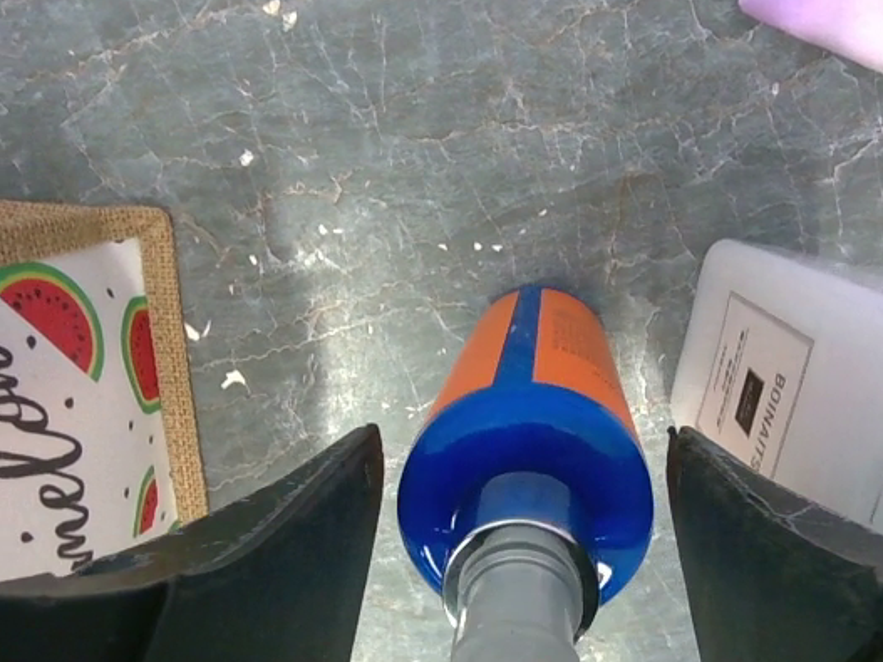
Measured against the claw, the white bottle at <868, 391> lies right.
